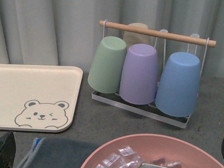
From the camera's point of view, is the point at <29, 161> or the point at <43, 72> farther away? The point at <43, 72>
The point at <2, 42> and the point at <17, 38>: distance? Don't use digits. Five centimetres
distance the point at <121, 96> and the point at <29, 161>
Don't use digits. Twenty-two centimetres
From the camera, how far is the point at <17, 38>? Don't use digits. Seventy centimetres
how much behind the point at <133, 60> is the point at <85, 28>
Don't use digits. Eighteen centimetres
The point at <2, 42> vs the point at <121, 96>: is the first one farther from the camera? Yes
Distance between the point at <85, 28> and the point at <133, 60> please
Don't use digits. Twenty-three centimetres
